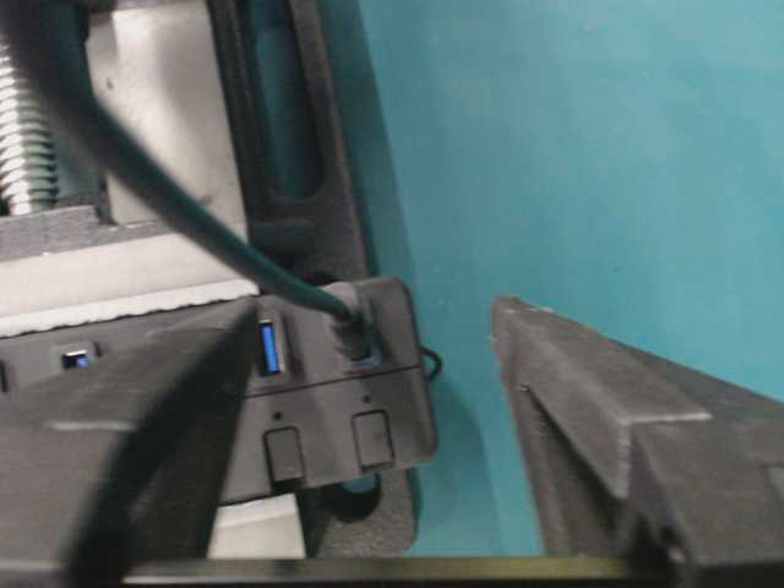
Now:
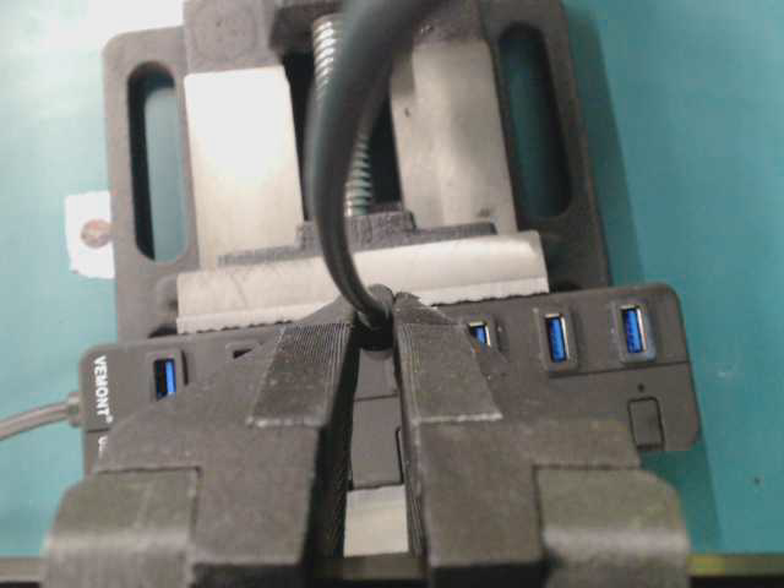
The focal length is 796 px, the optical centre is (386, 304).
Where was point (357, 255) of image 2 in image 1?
[26, 261]
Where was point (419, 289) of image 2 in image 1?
[101, 300]
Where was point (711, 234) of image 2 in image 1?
[483, 210]
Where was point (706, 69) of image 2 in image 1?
[474, 24]
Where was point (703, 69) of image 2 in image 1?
[472, 24]
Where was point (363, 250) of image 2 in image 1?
[35, 254]
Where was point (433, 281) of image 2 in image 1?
[117, 288]
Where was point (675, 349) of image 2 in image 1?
[405, 353]
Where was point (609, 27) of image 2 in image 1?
out of view
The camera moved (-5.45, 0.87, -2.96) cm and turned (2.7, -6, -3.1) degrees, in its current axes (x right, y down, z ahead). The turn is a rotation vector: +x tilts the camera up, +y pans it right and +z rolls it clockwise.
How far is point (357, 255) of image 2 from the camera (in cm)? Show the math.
Same point in image 1: (26, 261)
Lens distortion: small
Without the rotation = (26, 261) rotated by (-2.7, 6, 3.1) degrees = (124, 283)
Shift in x = 124 - 357 = -233 px
Pixels from centre = 124 - 386 = -262 px
Depth = (focal length * move right - pixels from centre * move ahead) / shift = (796 * (-5.45) - (-262) * (-2.96)) / (-233) = (-4338.2 - 775.52) / (-233) = -5113.72 / (-233) = 21.9 cm
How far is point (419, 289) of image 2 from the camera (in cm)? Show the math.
Same point in image 1: (101, 300)
Lens distortion: small
Without the rotation = (101, 300) rotated by (-2.7, 6, 3.1) degrees = (191, 324)
Shift in x = 191 - 419 = -228 px
Pixels from centre = 191 - 386 = -195 px
Depth = (focal length * move right - pixels from centre * move ahead) / shift = (796 * (-5.45) - (-195) * (-2.96)) / (-228) = (-4338.2 - 577.2) / (-228) = -4915.4 / (-228) = 21.6 cm
